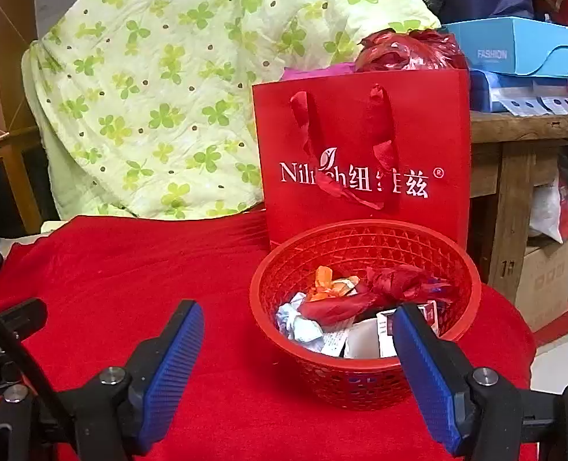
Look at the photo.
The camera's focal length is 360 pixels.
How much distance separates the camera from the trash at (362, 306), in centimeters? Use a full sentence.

The estimated depth of the trash at (362, 306) from the camera is 31.7 centimetres.

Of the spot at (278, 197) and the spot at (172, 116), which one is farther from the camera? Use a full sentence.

Out of the spot at (172, 116) and the spot at (278, 197), the one further from the camera is the spot at (172, 116).

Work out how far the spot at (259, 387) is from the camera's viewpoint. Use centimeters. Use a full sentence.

Seen from the camera, the spot at (259, 387) lies at a depth of 40.7 centimetres.

